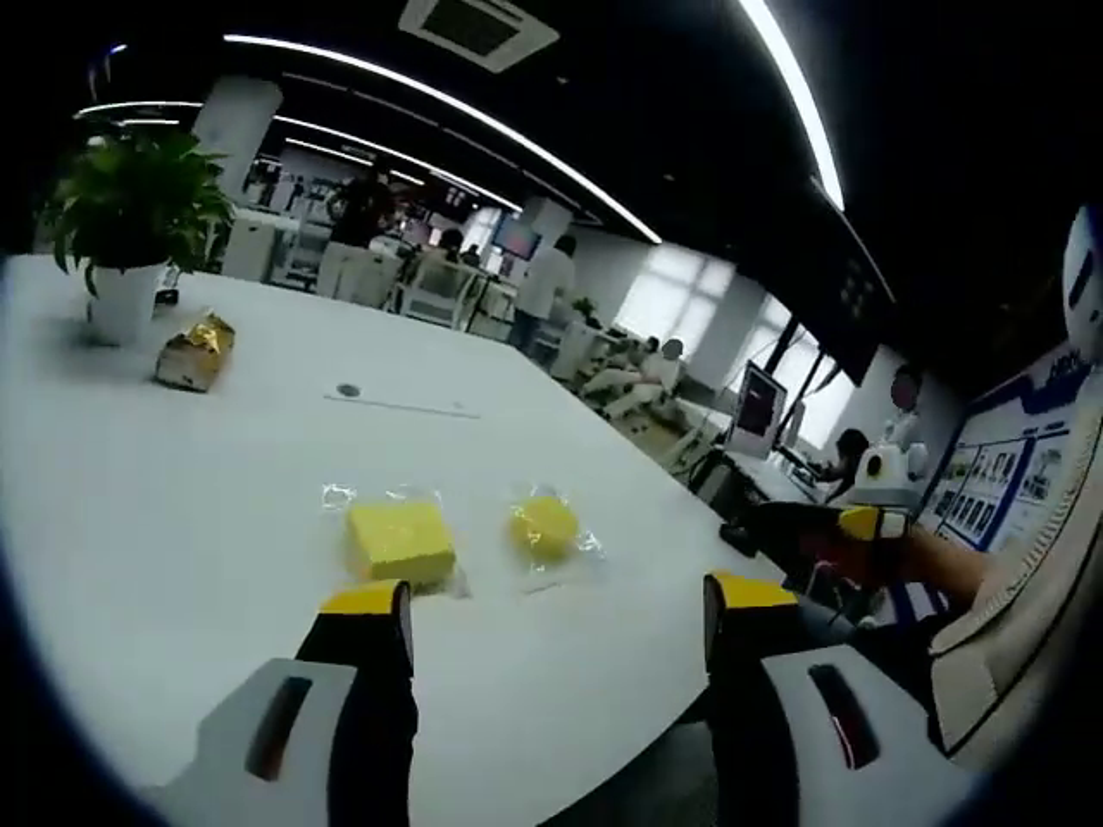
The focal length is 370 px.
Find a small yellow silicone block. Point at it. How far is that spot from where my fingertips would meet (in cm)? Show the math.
Where the fingertips would meet: at (551, 556), depth ~ 12.4 cm
Small yellow silicone block: at (542, 526), depth ~ 39.5 cm
Forward = object depth - fingertip depth = 39.5 - 12.4 = 27.1 cm
Right of the fingertips ~ -1.6 cm
Down from the fingertips ~ 7.4 cm
Total distance = sqrt(forward**2 + right**2 + down**2) = sqrt(27.1**2 + (-1.6)**2 + 7.4**2) = 28.1 cm
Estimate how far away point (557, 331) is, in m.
4.316
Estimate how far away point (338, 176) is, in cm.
414.6
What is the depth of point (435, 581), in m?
0.294
